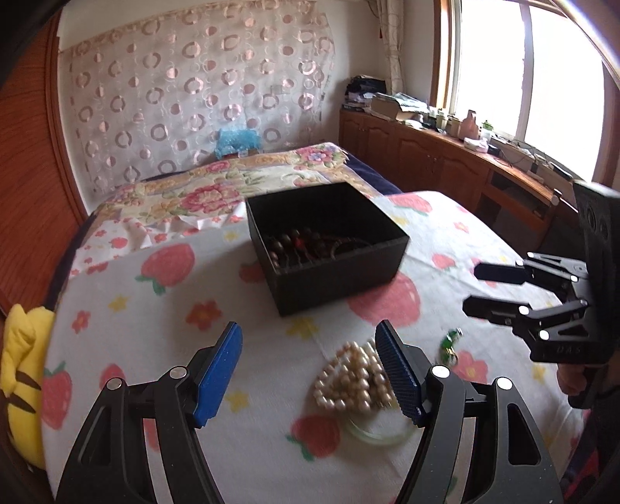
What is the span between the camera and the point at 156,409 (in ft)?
0.164

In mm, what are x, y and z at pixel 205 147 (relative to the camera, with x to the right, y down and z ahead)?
(-863, -967, 1681)

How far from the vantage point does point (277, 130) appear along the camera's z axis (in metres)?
1.822

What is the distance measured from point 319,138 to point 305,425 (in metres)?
2.273

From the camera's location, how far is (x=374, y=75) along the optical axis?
169.7 cm

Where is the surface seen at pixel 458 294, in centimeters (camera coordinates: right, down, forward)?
(16.5, 3.4, 22.7)

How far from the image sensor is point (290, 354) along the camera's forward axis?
7.12 inches

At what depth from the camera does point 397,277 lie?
0.245 metres

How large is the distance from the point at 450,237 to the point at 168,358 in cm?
37.5

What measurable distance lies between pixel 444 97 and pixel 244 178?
1.709 m

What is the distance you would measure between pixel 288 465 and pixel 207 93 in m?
2.091

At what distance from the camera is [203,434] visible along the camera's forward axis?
0.415 feet

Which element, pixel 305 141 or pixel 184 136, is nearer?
pixel 184 136

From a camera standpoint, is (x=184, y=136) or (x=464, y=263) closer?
(x=464, y=263)

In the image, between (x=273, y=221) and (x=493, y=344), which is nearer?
(x=493, y=344)

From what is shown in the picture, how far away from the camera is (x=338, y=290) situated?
21.0 cm

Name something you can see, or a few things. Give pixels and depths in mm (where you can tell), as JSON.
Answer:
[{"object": "yellow plush toy", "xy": [19, 372]}, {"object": "black open box", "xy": [329, 248], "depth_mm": 258}, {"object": "pale green bangle", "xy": [372, 432]}]

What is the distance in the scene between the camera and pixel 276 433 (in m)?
0.134
